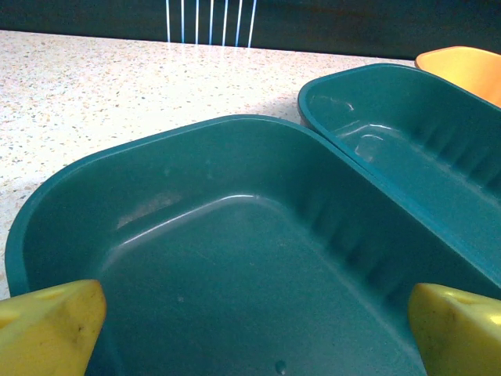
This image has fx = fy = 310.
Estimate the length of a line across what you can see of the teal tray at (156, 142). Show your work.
Actual size: about 18.2 cm
Edge pixels: (6, 245), (444, 245)
Size in pixels = 444 - 6 = 438 px
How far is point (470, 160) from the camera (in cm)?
26.5
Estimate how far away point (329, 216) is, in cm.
18.8
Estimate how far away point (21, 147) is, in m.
0.23
